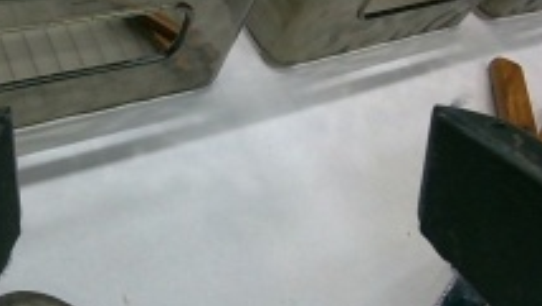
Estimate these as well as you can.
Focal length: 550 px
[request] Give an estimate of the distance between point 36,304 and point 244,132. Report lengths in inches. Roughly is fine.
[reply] About 5 inches, straight-line.
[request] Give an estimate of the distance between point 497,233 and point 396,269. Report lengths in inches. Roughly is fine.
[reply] About 6 inches, straight-line.
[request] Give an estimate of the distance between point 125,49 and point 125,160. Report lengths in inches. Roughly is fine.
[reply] About 2 inches, straight-line.
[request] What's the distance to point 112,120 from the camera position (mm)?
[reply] Looks like 226 millimetres.
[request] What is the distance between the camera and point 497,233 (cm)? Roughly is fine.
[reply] 9 centimetres from the camera.
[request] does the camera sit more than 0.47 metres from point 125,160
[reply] No.
